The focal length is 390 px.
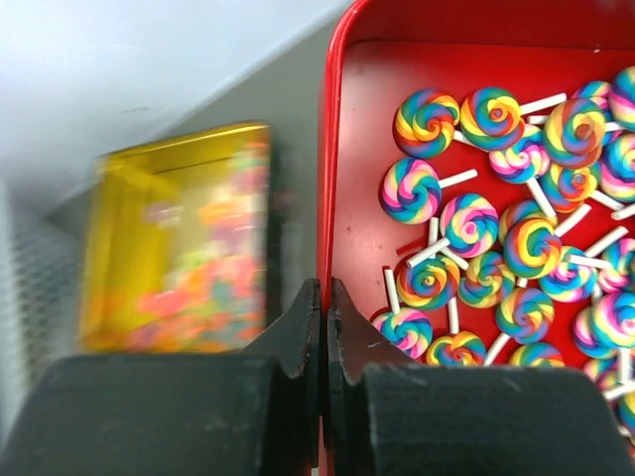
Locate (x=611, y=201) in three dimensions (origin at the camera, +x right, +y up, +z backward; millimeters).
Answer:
(132, 17, -174)

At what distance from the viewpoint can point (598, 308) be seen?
0.174 metres

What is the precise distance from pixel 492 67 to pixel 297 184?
0.184 metres

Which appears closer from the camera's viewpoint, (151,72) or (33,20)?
(33,20)

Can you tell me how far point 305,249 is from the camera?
30.8 centimetres

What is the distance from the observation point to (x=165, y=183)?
0.363m

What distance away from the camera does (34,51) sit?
28.4cm

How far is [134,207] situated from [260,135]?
0.156 meters

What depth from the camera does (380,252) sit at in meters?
0.177

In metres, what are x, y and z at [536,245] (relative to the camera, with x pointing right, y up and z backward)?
(0.094, -0.003, -0.170)

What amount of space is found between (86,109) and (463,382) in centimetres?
40.4

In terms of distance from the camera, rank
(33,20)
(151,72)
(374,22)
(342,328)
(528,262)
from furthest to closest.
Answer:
(151,72)
(33,20)
(528,262)
(374,22)
(342,328)

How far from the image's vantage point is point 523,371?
1.29 inches

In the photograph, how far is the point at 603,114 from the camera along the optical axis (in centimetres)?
16.6

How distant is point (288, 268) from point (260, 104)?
155 millimetres

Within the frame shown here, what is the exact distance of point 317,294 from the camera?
124 millimetres

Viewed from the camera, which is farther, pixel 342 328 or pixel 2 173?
pixel 2 173

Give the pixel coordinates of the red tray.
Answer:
[335,149]
